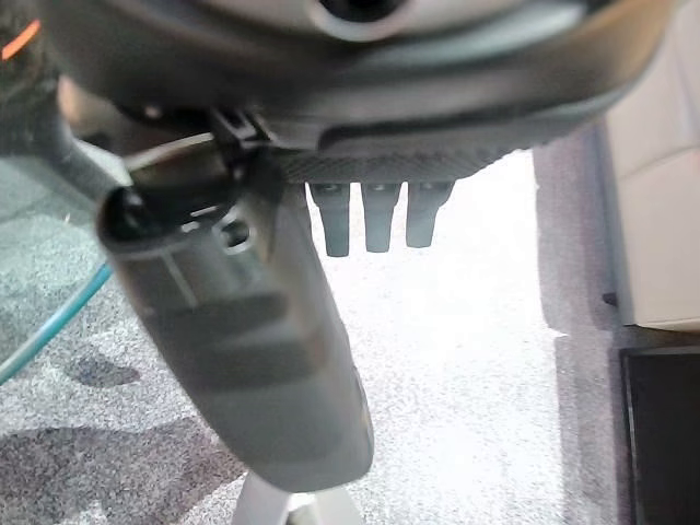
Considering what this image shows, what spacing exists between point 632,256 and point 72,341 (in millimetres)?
844

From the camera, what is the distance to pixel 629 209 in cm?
55.2

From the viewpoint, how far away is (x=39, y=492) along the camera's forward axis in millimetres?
379

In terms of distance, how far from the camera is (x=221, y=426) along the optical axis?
0.073m

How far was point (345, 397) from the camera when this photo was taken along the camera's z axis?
8.3 centimetres

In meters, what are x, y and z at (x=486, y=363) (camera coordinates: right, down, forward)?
(0.221, 0.149, 0.536)

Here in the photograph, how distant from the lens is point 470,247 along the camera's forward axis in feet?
1.961

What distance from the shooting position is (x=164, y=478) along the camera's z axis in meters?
0.410

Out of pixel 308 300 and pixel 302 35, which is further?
pixel 308 300

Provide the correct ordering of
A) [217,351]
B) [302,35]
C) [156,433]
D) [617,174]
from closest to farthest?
1. [302,35]
2. [217,351]
3. [156,433]
4. [617,174]

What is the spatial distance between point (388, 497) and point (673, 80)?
0.755 m

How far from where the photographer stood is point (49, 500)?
1.243 ft

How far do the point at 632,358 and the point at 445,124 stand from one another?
2.381 ft

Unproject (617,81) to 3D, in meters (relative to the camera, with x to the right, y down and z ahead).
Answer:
(0.037, -0.026, 0.046)

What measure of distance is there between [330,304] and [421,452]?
0.483 meters

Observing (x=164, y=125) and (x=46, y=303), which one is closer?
(x=164, y=125)

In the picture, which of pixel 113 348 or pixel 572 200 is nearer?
pixel 113 348

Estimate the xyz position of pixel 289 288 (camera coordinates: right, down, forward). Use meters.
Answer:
(-0.012, 0.003, 0.063)

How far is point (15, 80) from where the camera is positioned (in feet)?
0.587

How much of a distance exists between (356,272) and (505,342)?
0.279m

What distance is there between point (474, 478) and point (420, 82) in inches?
22.50

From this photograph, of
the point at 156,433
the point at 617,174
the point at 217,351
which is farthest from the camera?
the point at 617,174

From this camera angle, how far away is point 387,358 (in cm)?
50.3
